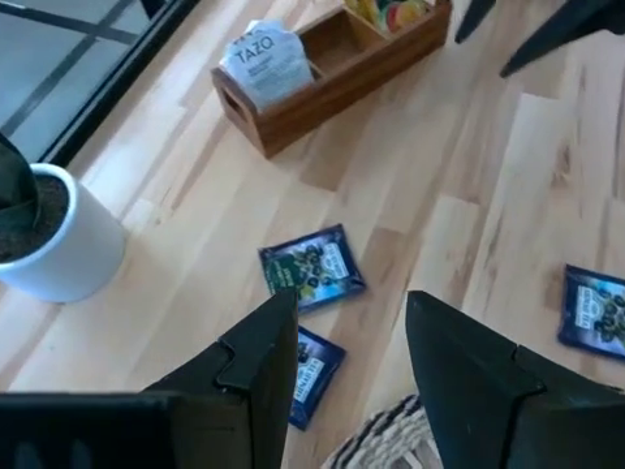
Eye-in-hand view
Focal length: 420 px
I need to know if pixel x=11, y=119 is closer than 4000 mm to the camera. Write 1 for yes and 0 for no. 1
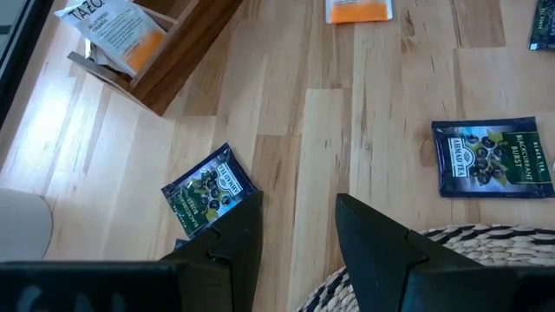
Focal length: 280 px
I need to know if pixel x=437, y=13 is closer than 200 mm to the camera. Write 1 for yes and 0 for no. 0
